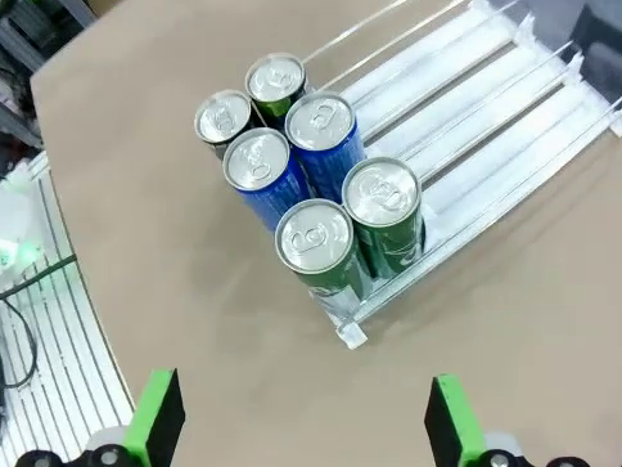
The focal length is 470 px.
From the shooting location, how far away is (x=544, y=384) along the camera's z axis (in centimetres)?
35.1

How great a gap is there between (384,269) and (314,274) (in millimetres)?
103

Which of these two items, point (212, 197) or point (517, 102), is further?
point (212, 197)

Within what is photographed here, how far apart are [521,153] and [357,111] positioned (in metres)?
0.18

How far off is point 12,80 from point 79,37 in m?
1.27

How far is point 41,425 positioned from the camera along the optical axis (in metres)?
0.60

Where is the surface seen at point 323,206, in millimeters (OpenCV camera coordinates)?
(8, -19, 321)

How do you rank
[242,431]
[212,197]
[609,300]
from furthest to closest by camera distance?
[212,197], [242,431], [609,300]

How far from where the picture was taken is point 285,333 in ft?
1.50

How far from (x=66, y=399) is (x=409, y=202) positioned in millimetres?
581

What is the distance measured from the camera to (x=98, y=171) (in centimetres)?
64.0

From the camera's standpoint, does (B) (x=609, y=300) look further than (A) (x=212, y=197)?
No

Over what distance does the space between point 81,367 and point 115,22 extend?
0.62 meters

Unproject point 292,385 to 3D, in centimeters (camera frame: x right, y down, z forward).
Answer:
(-1.7, 14.7, 43.7)

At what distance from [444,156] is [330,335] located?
20.9 cm

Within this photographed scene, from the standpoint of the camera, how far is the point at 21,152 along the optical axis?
77.62 inches

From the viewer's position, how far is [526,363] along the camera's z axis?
1.191 feet

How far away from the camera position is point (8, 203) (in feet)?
2.47

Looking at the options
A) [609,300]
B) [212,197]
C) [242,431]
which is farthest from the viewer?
[212,197]

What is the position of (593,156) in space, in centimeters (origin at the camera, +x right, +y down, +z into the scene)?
(27.6, -7.8, 39.7)

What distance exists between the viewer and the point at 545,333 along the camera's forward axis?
1.198ft

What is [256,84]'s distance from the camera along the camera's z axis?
371mm

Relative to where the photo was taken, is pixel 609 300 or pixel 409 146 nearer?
pixel 609 300
